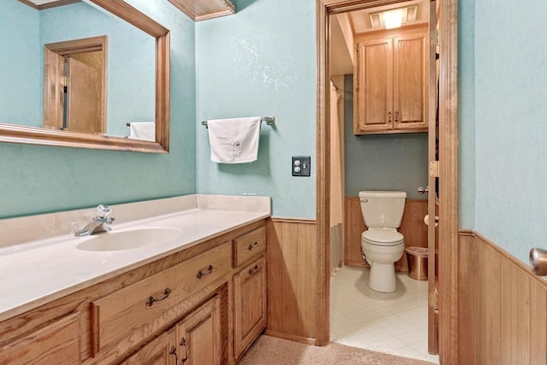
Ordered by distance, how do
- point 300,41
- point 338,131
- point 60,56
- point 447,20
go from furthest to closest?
point 338,131 → point 300,41 → point 447,20 → point 60,56

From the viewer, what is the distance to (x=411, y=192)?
9.78 feet

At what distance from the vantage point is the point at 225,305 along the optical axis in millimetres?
1432

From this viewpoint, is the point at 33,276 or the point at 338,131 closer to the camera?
the point at 33,276

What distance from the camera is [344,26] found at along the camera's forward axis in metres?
2.37

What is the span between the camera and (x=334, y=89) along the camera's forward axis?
9.65ft

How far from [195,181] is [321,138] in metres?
0.94

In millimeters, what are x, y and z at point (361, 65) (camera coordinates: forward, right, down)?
(2903, 875, -1167)

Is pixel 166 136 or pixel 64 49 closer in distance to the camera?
pixel 64 49

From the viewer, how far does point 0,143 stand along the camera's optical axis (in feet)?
3.42

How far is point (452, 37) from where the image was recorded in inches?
59.0

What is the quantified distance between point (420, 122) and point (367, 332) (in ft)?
6.11

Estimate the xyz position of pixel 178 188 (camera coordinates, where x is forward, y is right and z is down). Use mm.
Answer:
(1927, -623, 37)

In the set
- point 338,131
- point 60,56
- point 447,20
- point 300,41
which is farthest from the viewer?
point 338,131

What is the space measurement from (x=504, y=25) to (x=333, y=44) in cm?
143

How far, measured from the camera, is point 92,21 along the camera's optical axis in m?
1.35

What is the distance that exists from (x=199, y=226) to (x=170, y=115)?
0.81 m

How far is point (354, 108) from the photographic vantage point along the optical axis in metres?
2.95

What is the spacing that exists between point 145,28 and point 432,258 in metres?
2.08

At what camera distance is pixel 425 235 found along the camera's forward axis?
9.73ft

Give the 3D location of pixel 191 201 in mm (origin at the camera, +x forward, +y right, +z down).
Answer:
(2007, -561, 126)

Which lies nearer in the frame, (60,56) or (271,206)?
(60,56)

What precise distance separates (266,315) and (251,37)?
1789 millimetres
